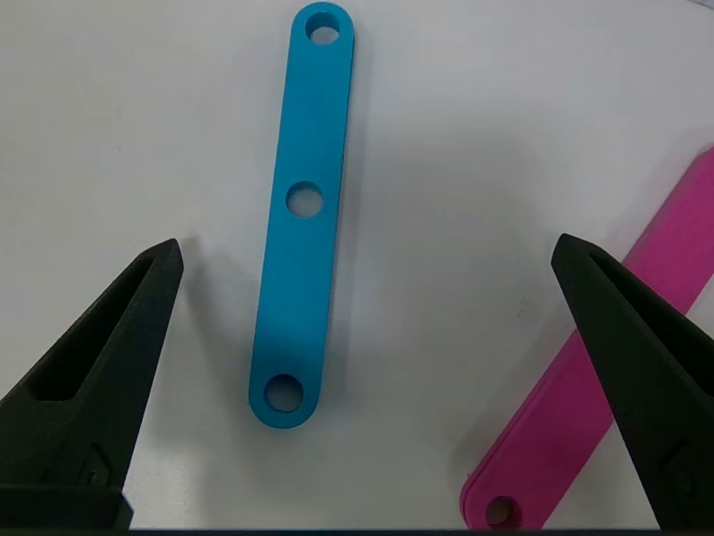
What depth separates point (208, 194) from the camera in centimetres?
13.7

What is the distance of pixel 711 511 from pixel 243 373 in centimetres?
10.0

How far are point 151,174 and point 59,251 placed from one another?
34 millimetres

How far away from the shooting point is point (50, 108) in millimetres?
139

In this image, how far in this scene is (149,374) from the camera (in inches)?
4.03

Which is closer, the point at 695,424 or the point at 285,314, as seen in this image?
the point at 695,424

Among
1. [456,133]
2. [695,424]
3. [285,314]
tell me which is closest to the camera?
[695,424]

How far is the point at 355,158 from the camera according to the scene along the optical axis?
14.1 centimetres

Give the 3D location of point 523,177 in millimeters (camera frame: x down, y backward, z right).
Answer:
(-26, -142, 48)

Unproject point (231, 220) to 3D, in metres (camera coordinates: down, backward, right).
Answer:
(-0.013, -0.136, -0.036)

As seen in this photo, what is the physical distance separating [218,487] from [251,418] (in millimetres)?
19

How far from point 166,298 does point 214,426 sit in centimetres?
3.7

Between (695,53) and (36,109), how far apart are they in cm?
19.9

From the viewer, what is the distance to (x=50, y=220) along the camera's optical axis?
0.133 meters

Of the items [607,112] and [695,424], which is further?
[607,112]

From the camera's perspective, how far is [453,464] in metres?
0.127

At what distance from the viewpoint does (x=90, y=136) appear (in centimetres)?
13.8

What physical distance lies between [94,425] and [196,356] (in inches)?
2.00

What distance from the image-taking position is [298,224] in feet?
0.420

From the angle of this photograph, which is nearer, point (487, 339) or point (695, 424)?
point (695, 424)

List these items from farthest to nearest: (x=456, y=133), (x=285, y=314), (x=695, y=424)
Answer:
(x=456, y=133), (x=285, y=314), (x=695, y=424)

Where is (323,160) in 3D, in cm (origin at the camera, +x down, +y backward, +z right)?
(-2.9, -13.2, -0.9)

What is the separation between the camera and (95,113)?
139 millimetres
